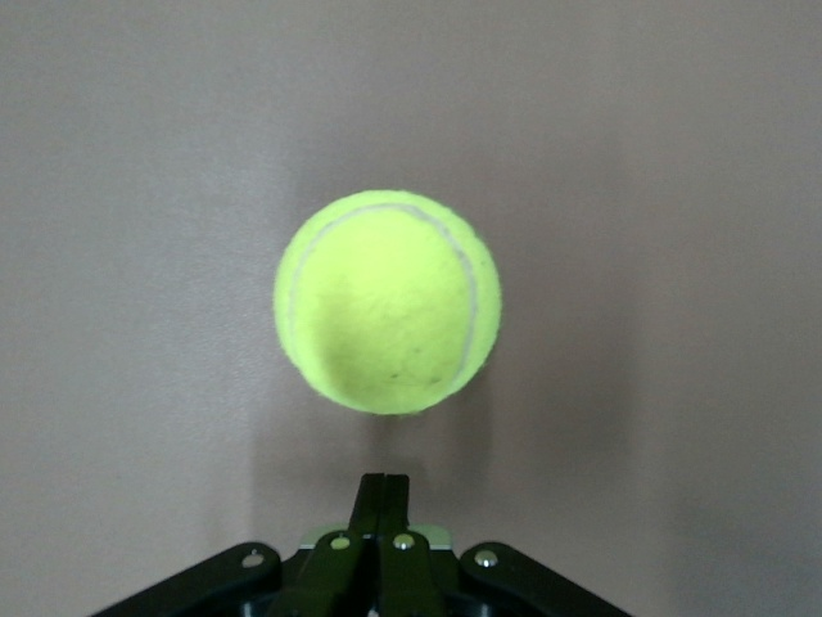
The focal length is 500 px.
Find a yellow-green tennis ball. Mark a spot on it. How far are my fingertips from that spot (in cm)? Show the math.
Where the fingertips would meet: at (383, 502), depth: about 16.4 cm
Yellow-green tennis ball: at (387, 286), depth: about 12.8 cm
Forward = object depth - fingertip depth = 12.8 - 16.4 = -3.6 cm
Right of the fingertips: about 0.3 cm
Down from the fingertips: about -6.9 cm
Straight-line distance = sqrt(forward^2 + right^2 + down^2) = sqrt((-3.6)^2 + 0.3^2 + (-6.9)^2) = 7.8 cm
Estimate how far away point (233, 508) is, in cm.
17.1
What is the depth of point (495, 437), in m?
0.179
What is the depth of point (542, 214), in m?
0.180
